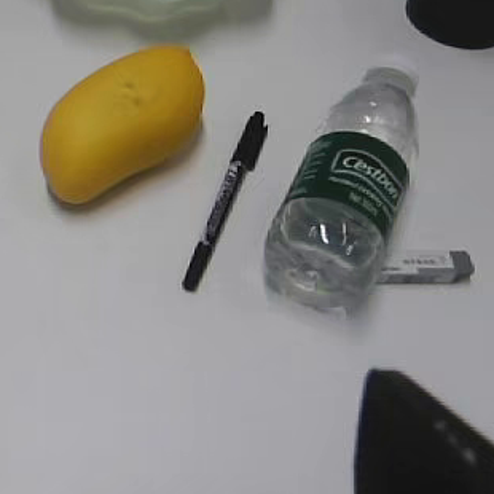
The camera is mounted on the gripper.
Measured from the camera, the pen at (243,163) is 0.471m away.
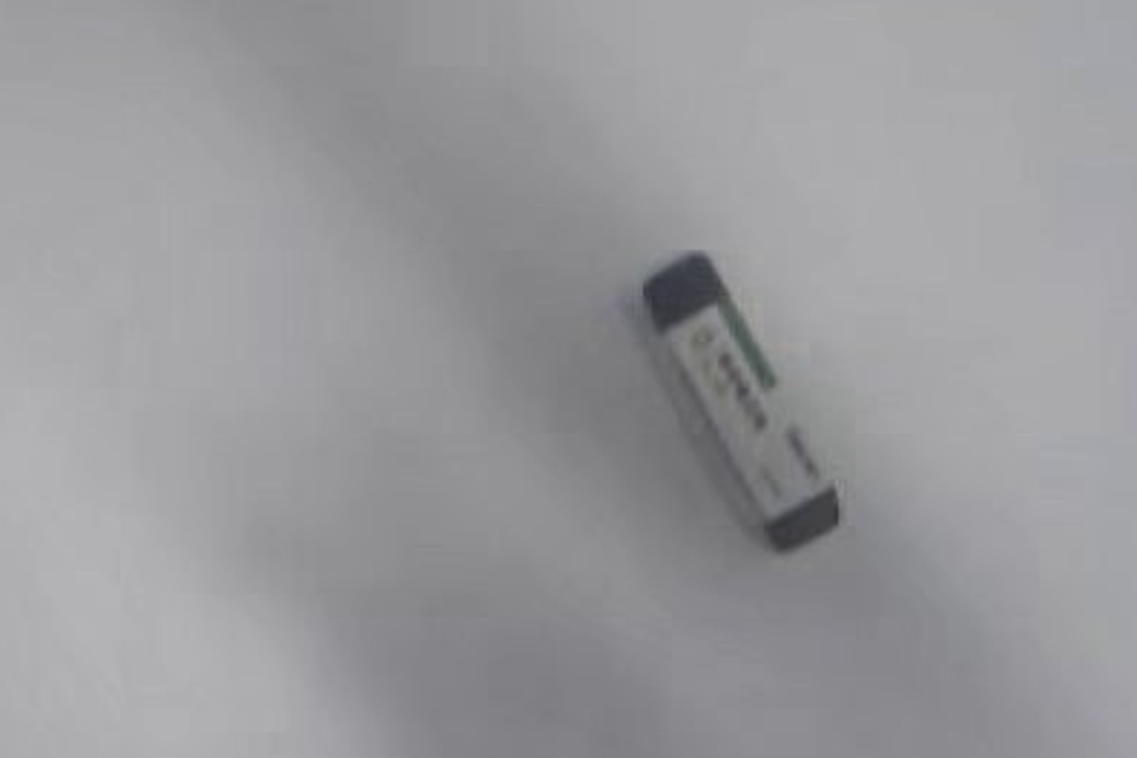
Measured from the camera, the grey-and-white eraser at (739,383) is 0.285m away.
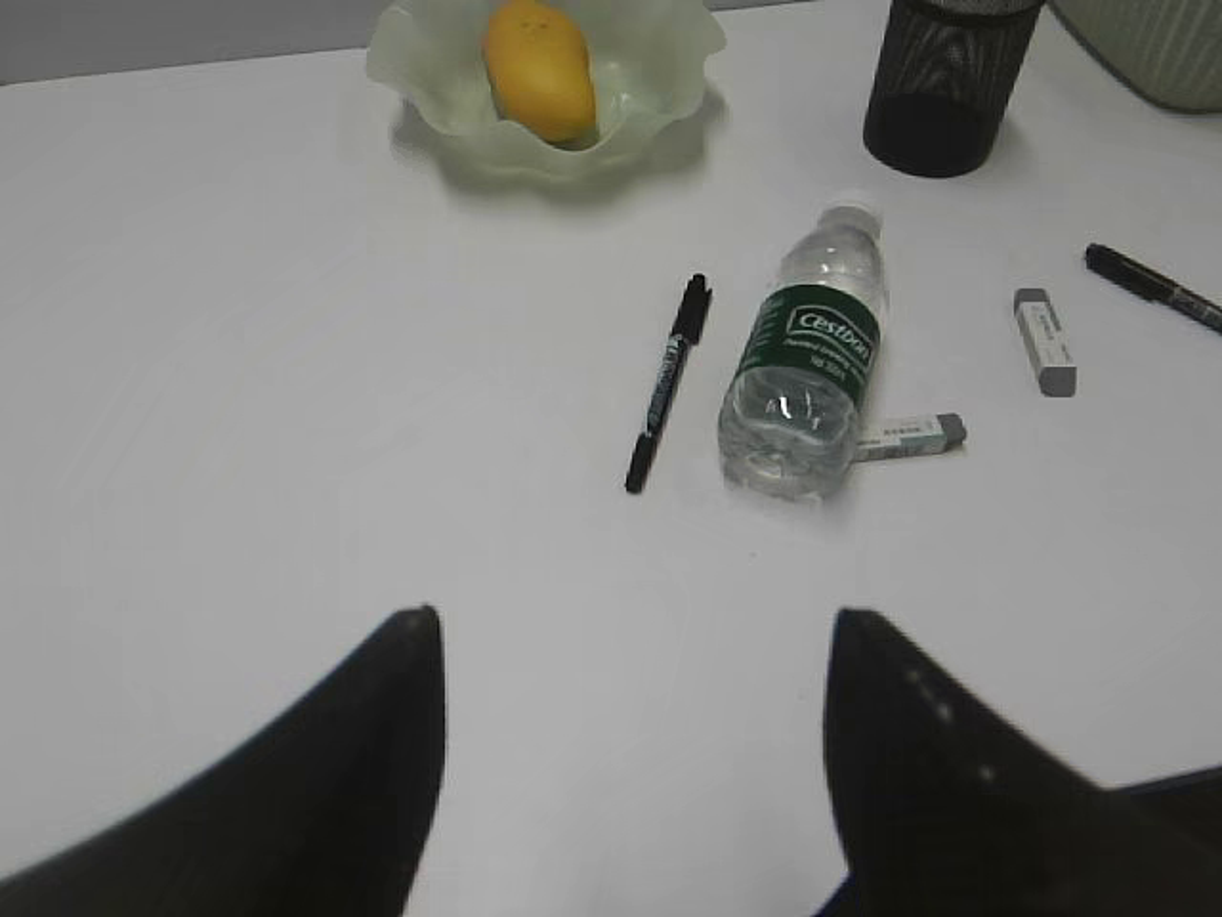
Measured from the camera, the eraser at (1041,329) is 0.469m away.
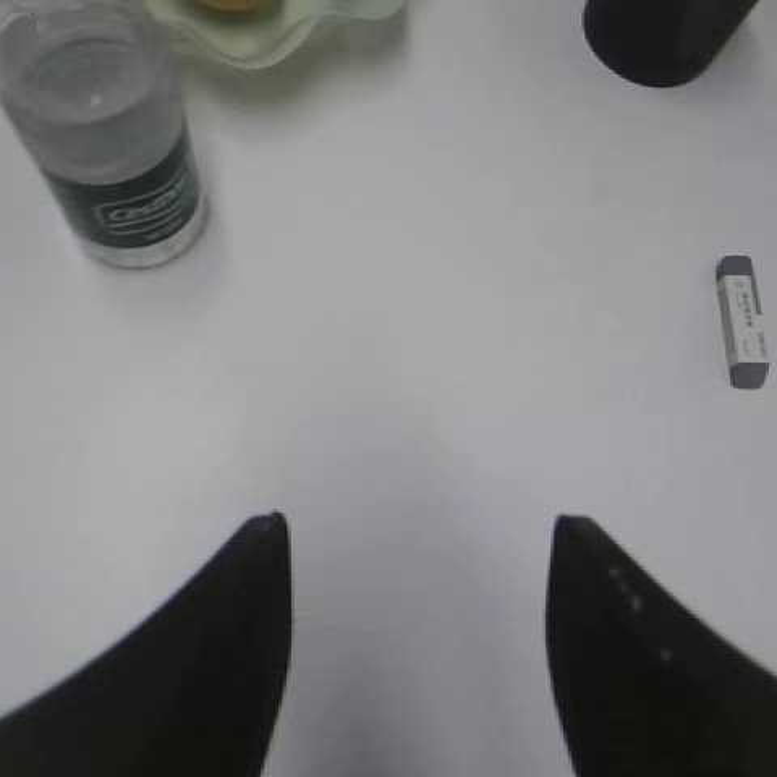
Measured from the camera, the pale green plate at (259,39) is 0.384m away.
